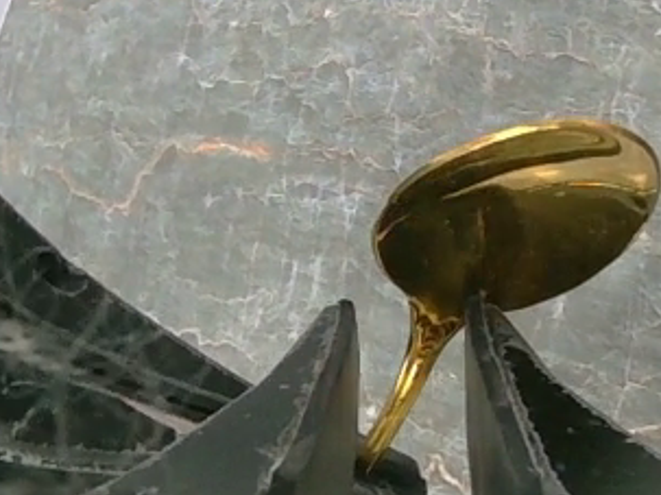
### The point at column 173, row 114 — depth?
458 millimeters

### Which has the lower depth value, the point at column 114, row 264 or the point at column 123, row 491?
The point at column 123, row 491

### The point at column 369, row 411 and the point at column 214, row 323: which one is nearer to the camera?
The point at column 369, row 411

### Please give distance of the point at column 123, row 491 from the point at column 369, row 411.
263 millimeters

### The point at column 376, row 44 — depth?
366 millimeters

### Tell me the distance from the viewpoint to the point at column 171, row 408.
163 millimeters

### I need the actual distance from the point at column 376, row 44 to the point at column 214, row 323, not the on-screen one.
138 millimeters

